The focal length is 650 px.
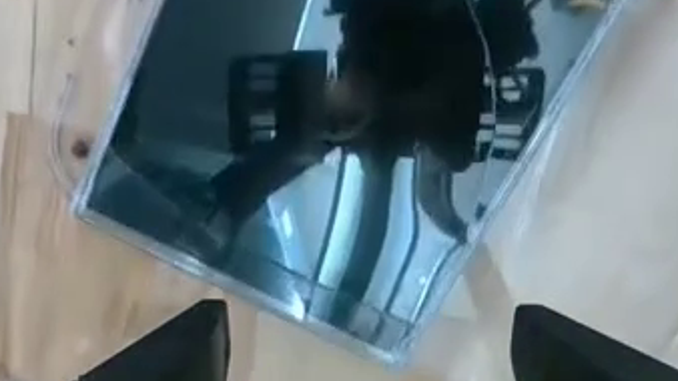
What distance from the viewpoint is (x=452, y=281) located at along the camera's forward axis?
22.6 centimetres

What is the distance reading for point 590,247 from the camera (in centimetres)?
22.1

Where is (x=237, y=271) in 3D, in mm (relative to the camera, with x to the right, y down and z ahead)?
(-36, 29, 229)

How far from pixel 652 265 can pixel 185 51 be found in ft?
0.565

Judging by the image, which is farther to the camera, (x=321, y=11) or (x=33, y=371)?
(x=33, y=371)

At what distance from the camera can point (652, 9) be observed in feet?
0.669

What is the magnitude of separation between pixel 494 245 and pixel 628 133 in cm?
5.6

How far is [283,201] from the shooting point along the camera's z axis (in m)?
0.222

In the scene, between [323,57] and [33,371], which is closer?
[323,57]

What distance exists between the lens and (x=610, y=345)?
89 millimetres

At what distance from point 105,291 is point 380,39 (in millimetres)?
133

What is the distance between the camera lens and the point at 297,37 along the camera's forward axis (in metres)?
0.209

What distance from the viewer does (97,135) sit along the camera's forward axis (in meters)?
0.221

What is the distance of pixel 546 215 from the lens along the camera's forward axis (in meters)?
0.219

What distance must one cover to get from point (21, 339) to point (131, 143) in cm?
9.2

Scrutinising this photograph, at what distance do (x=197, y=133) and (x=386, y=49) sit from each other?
0.068 meters

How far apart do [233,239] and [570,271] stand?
0.384 ft

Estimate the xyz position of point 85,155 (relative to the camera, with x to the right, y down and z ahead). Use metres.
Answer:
(-0.088, -0.012, 0.223)

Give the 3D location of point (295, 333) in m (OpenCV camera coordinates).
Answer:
(-0.016, 0.052, 0.234)

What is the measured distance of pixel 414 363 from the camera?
0.235 metres
